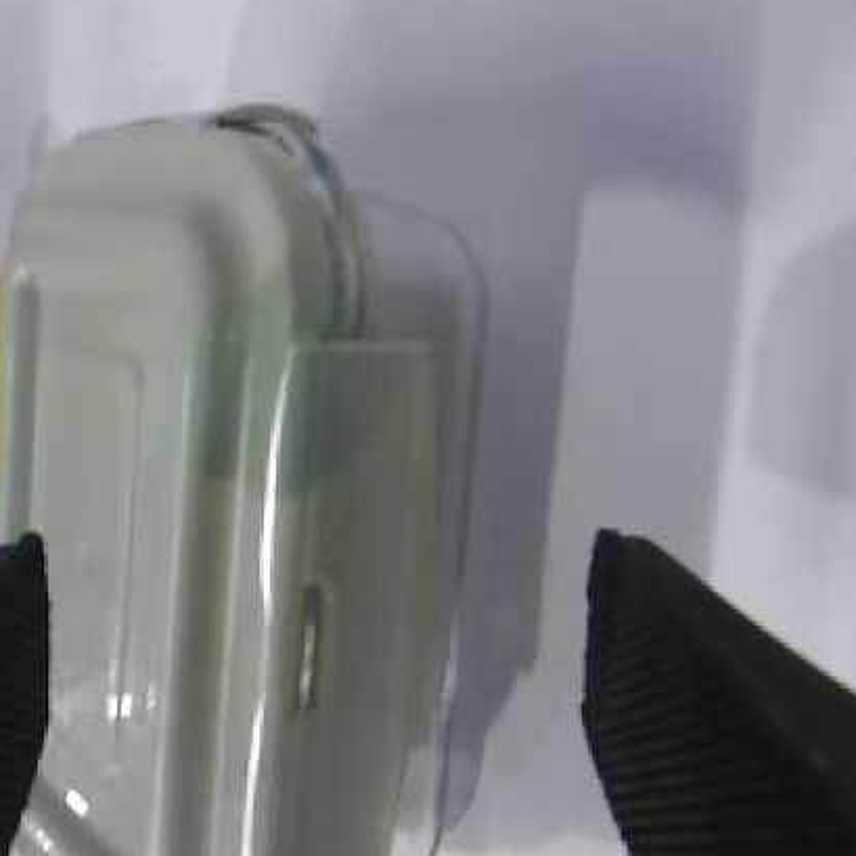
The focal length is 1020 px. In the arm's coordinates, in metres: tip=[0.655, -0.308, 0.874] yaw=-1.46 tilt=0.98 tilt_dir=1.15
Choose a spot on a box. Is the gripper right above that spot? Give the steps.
Box: pixel (214, 530)
Going straight down, the gripper lands at: (626, 549)
Gap right in the image ≈ -0.028 m
Gap up in the image ≈ 0.006 m
Image right, in the arm's axes = (cos(yaw), sin(yaw)) = (cos(-1.46), sin(-1.46)) = (0.111, -0.994)
Image up, in the arm's axes = (-sin(yaw), cos(yaw)) = (0.994, 0.111)
Move = gap right × image right + gap up × image up = -0.028 × (0.111, -0.994) + 0.006 × (0.994, 0.111) = (0.003, 0.028) m
Goal = tip + move = (0.655, -0.308) + (0.003, 0.028) = (0.658, -0.280) m
Length of the move = √(0.003² + 0.028²) = 0.028 m
Lined up (within 0.02 m)? 0.028 ≥ 0.02, so no
